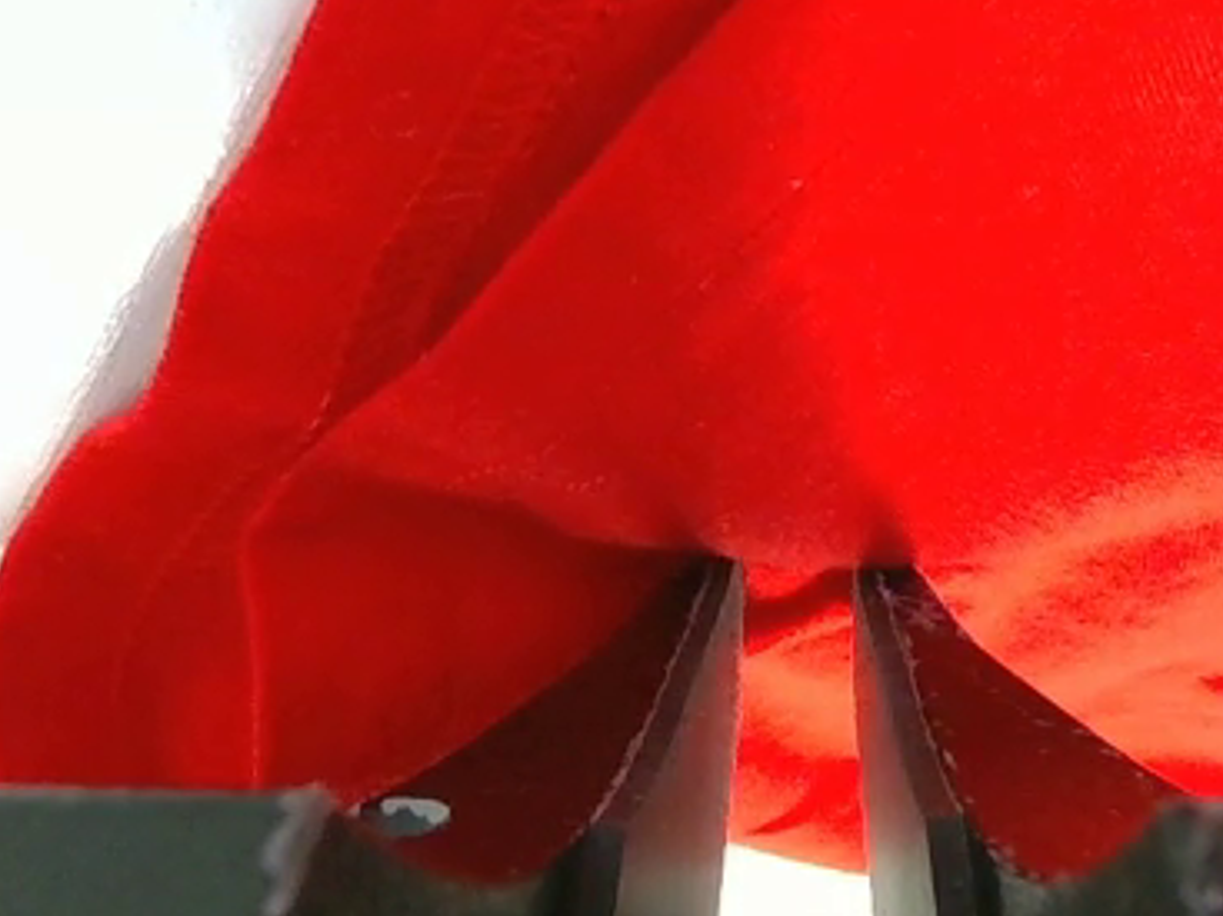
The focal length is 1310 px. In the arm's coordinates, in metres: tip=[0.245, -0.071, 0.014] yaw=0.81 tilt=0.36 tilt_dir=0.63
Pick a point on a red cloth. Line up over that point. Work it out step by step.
Red cloth: pixel (1154, 114)
Where the gripper would land: (792, 560)
Error right in the image: about 0.032 m
Error up in the image: about 0.058 m
Image right, in the arm's axes = (cos(yaw), sin(yaw)) = (cos(0.81), sin(0.81)) = (0.689, 0.724)
Image up, in the arm's axes = (-sin(yaw), cos(yaw)) = (-0.724, 0.689)
Move = error right * image right + error up * image up = 0.032 * (0.689, 0.724) + 0.058 * (-0.724, 0.689) = (-0.020, 0.063) m
Target = tip + move = (0.245, -0.071) + (-0.020, 0.063) = (0.225, -0.008) m
Distance to move = sqrt((-0.020)^2 + 0.063^2) = 0.066 m
Lined up before the move (within 0.02 m)? 0.066 >= 0.02, so no
